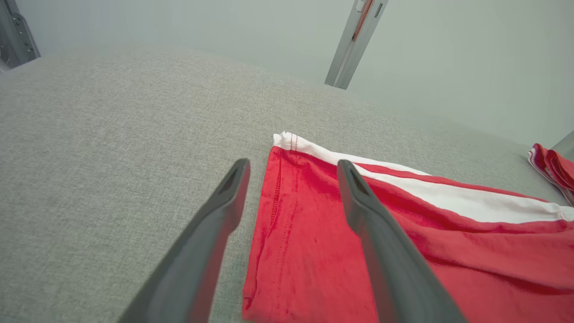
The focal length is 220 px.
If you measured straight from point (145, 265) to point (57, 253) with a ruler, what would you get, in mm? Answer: I'd say 55 millimetres.
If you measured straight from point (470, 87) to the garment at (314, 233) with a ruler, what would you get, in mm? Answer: I'd say 830 millimetres.
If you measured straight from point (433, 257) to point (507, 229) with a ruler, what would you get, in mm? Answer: I'd say 107 millimetres.
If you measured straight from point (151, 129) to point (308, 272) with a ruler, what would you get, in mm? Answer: I'd say 193 millimetres.
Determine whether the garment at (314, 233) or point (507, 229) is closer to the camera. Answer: The garment at (314, 233), I think.
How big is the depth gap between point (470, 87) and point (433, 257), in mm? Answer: I'd say 522 millimetres.
